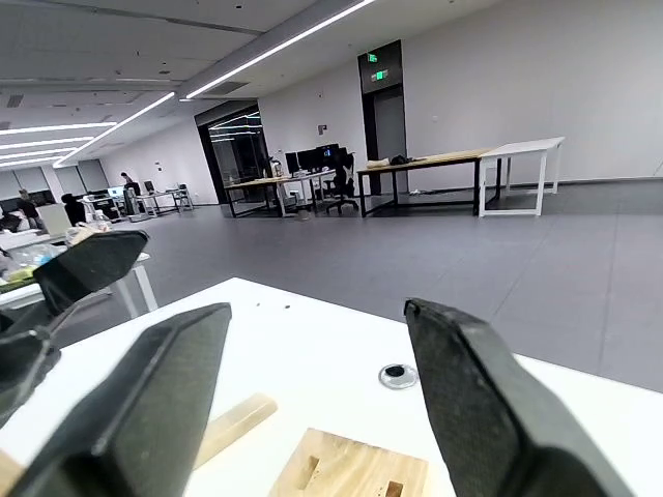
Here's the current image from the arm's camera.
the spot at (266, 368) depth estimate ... 0.467 m.
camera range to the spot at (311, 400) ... 0.388 m.
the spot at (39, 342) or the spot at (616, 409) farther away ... The spot at (616, 409).
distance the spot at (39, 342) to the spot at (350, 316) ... 0.437 m.
